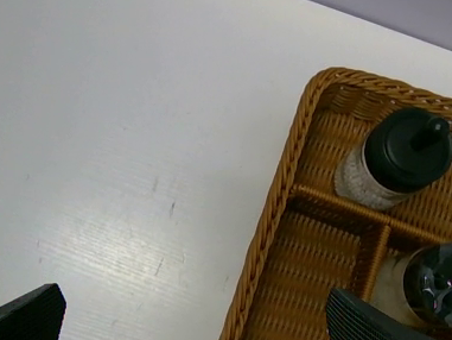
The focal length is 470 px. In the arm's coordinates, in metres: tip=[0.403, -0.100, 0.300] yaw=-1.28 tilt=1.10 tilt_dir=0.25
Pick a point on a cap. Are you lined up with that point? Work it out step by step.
Cap: at (408, 148)
Spot straight below the gripper: (183, 324)
Offset right in the picture ≈ 0.164 m
Offset up in the picture ≈ 0.126 m
Picture right, in the arm's axes = (cos(yaw), sin(yaw)) = (cos(-1.28), sin(-1.28)) = (0.287, -0.958)
Picture up, in the arm's axes = (-sin(yaw), cos(yaw)) = (0.958, 0.287)
Move = offset right × picture right + offset up × picture up = 0.164 × (0.287, -0.958) + 0.126 × (0.958, 0.287) = (0.168, -0.121) m
Goal = tip + move = (0.403, -0.100) + (0.168, -0.121) = (0.571, -0.221) m
Distance to move = √(0.168² + (-0.121)²) = 0.207 m
Lined up (within 0.02 m)? 0.207 ≥ 0.02, so no
